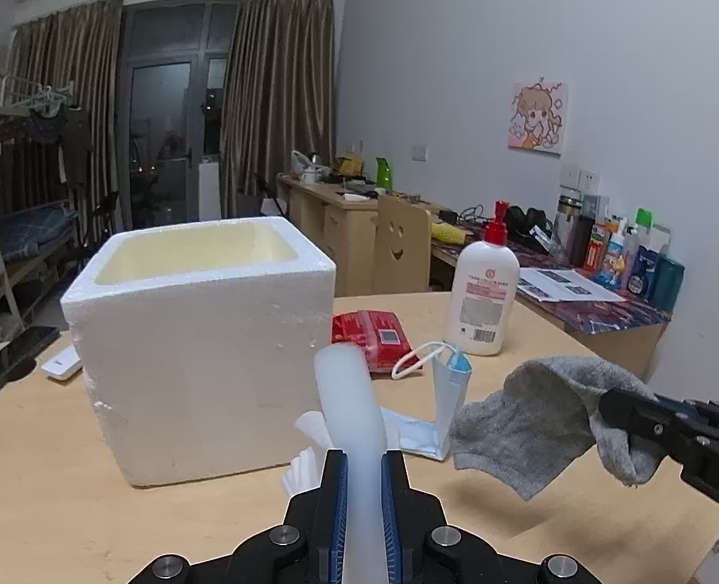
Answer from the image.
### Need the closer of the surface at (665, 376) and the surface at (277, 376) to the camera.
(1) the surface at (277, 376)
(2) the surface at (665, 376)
1

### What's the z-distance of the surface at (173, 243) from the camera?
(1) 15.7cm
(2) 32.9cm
2

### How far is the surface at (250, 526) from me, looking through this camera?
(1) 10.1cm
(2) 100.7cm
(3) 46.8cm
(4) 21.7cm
4

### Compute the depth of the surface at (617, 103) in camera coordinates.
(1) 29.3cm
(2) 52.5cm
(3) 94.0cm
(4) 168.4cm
3

